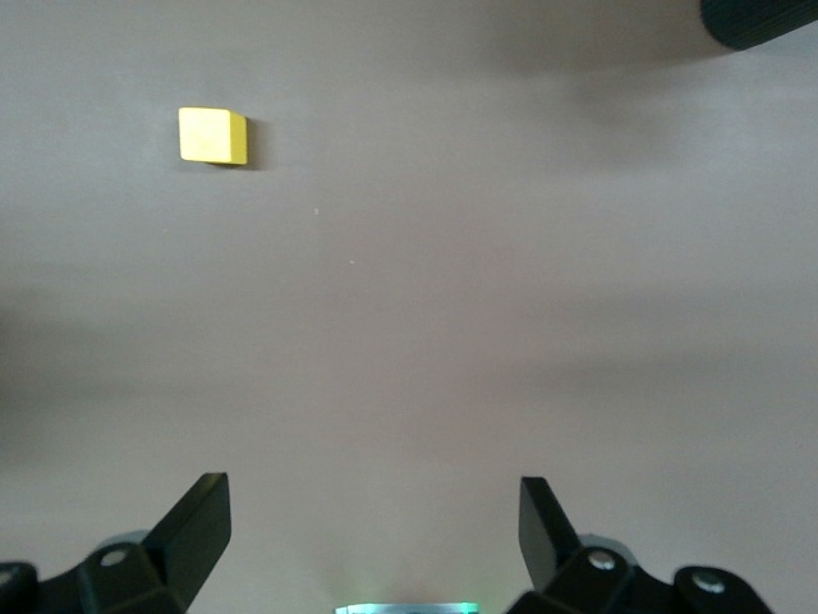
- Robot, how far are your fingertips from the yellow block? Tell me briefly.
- Estimated at 43.2cm.
